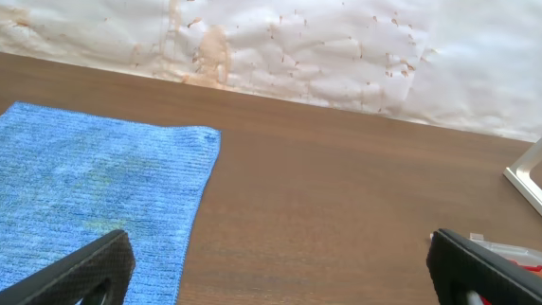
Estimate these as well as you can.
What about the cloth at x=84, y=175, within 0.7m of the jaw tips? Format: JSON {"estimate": true}
